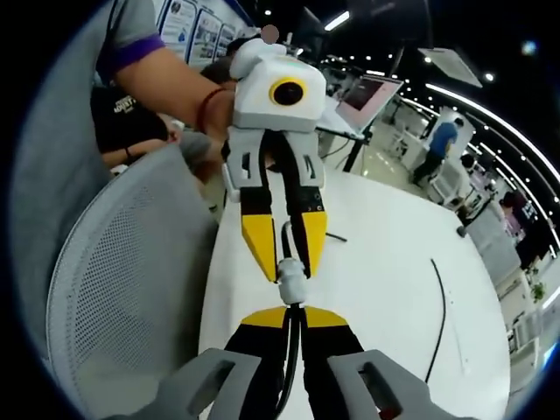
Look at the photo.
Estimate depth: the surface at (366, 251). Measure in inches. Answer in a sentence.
The surface at (366, 251) is at a depth of 15.4 inches.

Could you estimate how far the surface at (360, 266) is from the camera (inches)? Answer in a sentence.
Looking through the camera, the surface at (360, 266) is about 14.1 inches away.

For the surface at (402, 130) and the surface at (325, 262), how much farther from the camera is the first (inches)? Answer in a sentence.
From the viewpoint, the surface at (402, 130) is farther than the surface at (325, 262) by approximately 126.8 inches.

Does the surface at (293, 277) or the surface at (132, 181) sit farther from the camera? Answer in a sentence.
Of the pair the surface at (293, 277) and the surface at (132, 181), the one farther out is the surface at (132, 181).

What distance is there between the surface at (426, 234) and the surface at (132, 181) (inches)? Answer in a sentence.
The 3D distance between the surface at (426, 234) and the surface at (132, 181) comes to 30.8 inches.

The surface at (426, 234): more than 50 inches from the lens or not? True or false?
false

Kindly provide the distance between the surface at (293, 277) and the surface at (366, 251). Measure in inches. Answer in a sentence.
In the real scene, the surface at (293, 277) and the surface at (366, 251) are separated by 12.8 inches, point to point.

